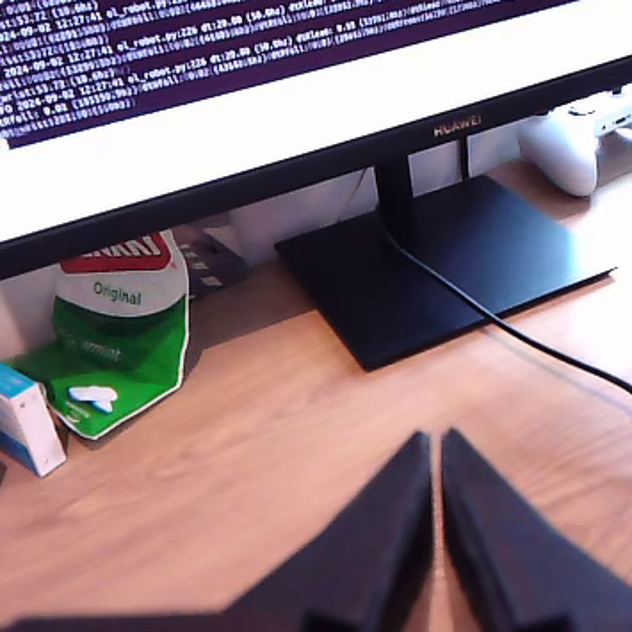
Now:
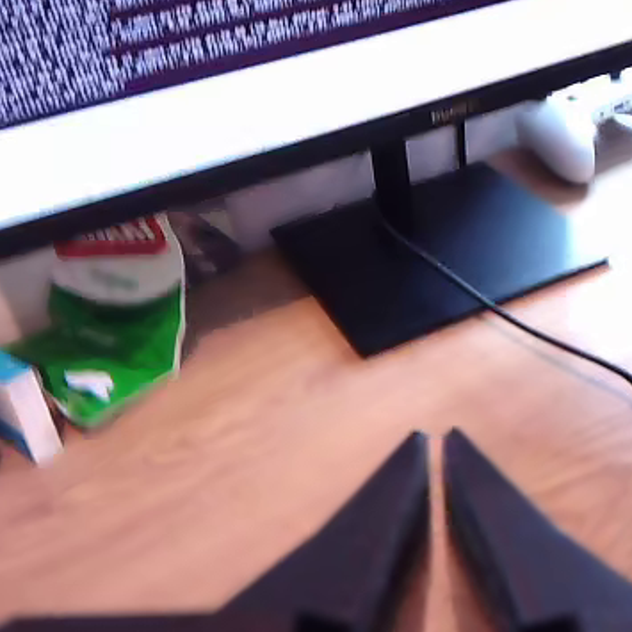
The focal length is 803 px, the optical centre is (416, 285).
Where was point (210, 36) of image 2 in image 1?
[215, 56]
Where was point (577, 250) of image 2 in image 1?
[580, 262]
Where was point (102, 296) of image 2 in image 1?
[106, 310]
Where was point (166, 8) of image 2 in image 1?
[172, 29]
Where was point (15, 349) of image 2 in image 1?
[19, 363]
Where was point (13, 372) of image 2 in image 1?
[18, 386]
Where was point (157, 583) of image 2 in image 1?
[161, 597]
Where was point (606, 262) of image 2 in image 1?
[608, 275]
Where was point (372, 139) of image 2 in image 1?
[375, 153]
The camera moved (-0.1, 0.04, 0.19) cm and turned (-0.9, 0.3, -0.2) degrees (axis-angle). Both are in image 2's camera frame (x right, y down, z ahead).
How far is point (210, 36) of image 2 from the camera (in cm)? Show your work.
Same point in image 1: (215, 56)
Lens distortion: small
With the camera's turn undone = (215, 56) rotated by (0.9, -0.3, 0.2) degrees = (210, 41)
Shift in y = 41 - 36 = 5 px, too small to triangulate
Depth by eye: about 40.1 cm
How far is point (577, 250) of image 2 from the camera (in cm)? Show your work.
Same point in image 1: (580, 262)
Lens distortion: small
With the camera's turn undone = (580, 262) rotated by (0.9, -0.3, 0.2) degrees = (576, 250)
Shift in x = 576 - 577 = -1 px, too small to triangulate
Depth by eye: about 54.1 cm
